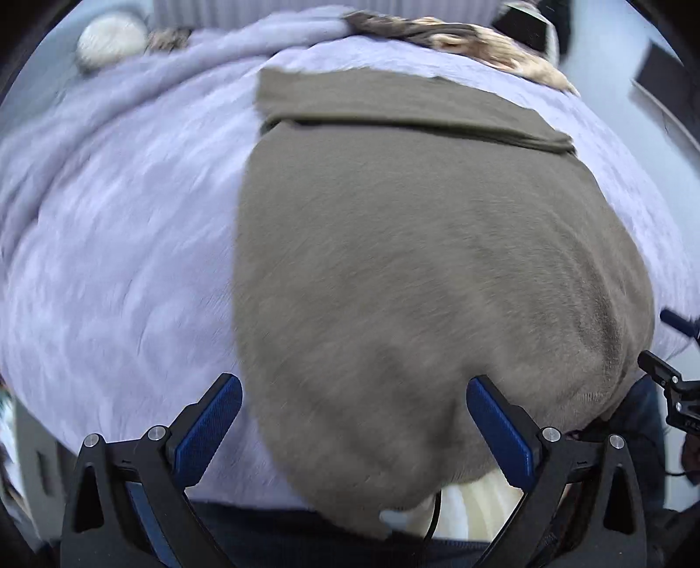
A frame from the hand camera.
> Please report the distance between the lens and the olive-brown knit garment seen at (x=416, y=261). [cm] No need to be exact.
It's roughly 14 centimetres from the lens.
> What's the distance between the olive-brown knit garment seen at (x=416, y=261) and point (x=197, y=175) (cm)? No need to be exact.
About 18 centimetres apart.
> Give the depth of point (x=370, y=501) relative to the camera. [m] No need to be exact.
It's 0.10 metres away.
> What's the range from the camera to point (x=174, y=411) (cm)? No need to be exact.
10 centimetres.
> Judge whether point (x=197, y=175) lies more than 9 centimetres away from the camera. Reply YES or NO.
YES
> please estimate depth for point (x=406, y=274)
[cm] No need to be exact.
It's 14 centimetres away.
